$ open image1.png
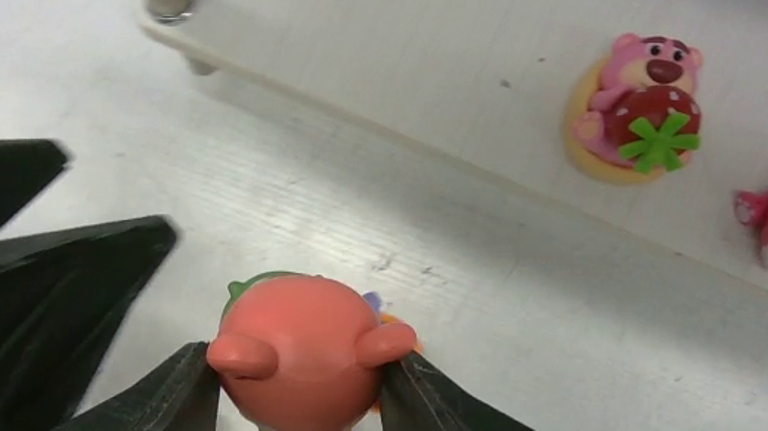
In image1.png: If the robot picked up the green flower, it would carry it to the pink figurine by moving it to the left in the frame.
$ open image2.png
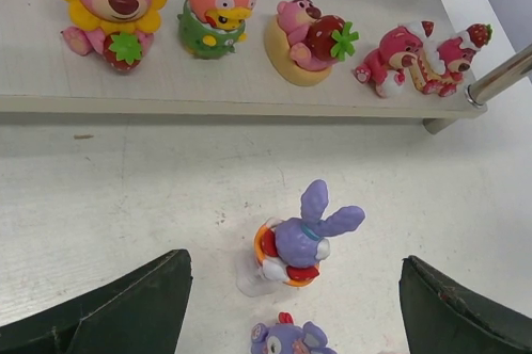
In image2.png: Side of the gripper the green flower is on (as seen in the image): right
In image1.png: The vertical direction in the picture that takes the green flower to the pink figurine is down.
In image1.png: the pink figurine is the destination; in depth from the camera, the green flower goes closer
